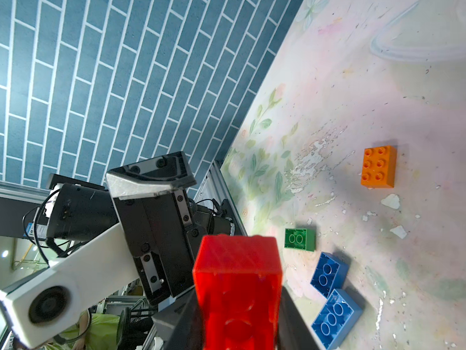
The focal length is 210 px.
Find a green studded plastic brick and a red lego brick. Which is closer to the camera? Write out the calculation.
Green studded plastic brick: pixel (300, 238), depth: about 35.0 cm
Red lego brick: pixel (238, 273), depth: about 7.5 cm
Compare the depths: 7.5 < 35.0
Closer to the camera: red lego brick
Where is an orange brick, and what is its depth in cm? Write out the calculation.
Location: (381, 156)
Opposite edges: (377, 187), (380, 147)
Span in the image = sqrt((380 - 377)^2 + (187 - 147)^2) = 40 px
Real span: about 5.0 cm
Distance = focal length * real span / span in the image = 210 * 5.0 / 40 = 26.2 cm
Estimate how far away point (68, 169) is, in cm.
64.6
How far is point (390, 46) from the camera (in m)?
0.320
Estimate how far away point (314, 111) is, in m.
0.421
